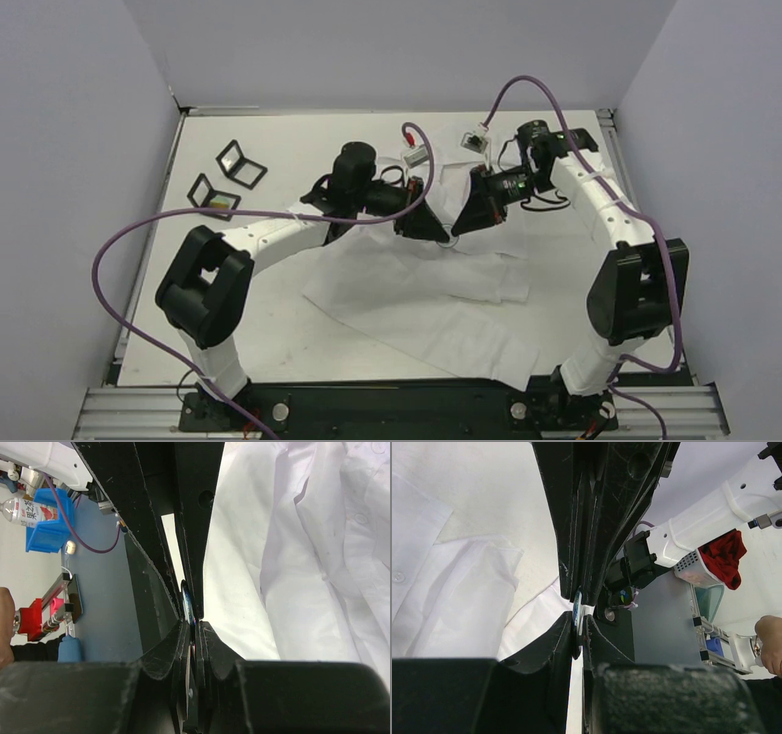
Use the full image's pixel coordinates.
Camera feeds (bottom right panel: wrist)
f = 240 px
From the end effector fingertips to the brooch seen at [576, 615] it is 0.8 inches.
